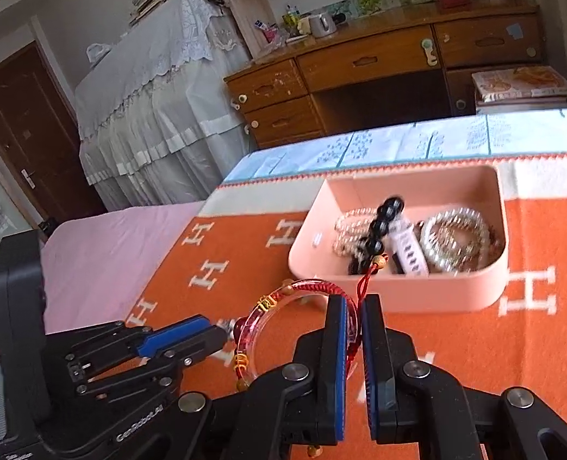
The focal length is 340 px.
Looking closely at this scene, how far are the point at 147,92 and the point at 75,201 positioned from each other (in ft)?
6.59

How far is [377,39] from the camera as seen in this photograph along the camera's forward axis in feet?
2.99

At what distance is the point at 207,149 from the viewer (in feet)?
4.88

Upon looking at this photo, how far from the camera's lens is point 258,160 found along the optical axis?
61.1 centimetres

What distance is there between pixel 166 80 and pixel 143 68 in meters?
0.23

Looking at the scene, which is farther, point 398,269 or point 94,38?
point 94,38

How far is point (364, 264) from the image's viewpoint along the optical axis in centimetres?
24.4

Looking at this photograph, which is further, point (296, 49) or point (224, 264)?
point (296, 49)

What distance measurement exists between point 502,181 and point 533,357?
0.645 feet

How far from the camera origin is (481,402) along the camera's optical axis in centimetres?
6.0

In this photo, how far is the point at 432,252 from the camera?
0.25m

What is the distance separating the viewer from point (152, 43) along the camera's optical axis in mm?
1405

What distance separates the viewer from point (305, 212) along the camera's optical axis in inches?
16.12

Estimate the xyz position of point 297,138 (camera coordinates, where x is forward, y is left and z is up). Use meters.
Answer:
(1.345, -0.051, 0.373)

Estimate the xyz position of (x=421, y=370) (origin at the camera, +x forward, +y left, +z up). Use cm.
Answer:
(7.3, -3.3, -3.5)

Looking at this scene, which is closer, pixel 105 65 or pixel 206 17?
pixel 206 17

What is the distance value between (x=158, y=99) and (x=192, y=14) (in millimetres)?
424
